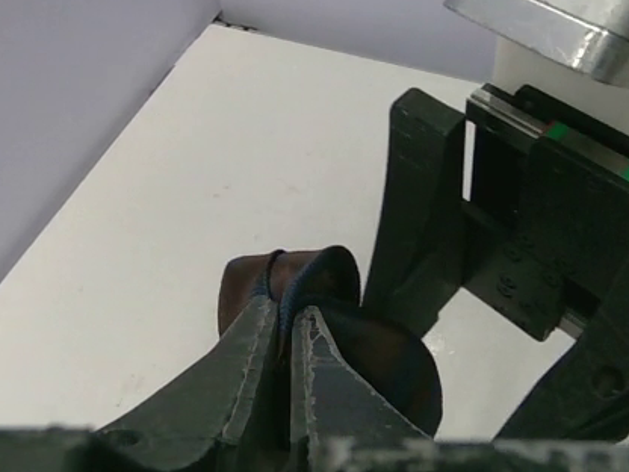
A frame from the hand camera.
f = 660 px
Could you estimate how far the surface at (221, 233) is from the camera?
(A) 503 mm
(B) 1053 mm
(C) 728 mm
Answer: C
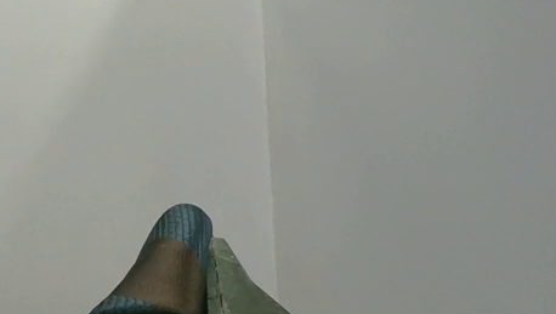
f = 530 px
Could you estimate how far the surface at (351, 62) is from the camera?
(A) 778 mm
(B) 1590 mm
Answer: A
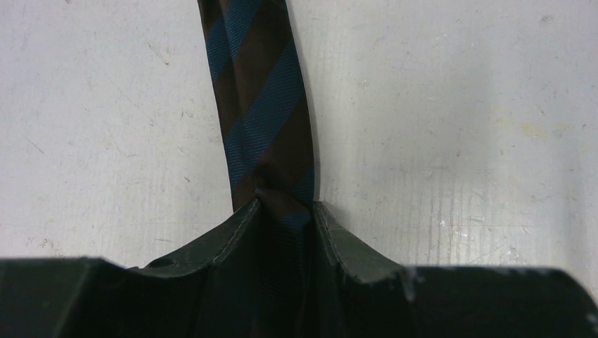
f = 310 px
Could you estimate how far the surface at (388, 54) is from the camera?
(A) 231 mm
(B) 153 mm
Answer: B
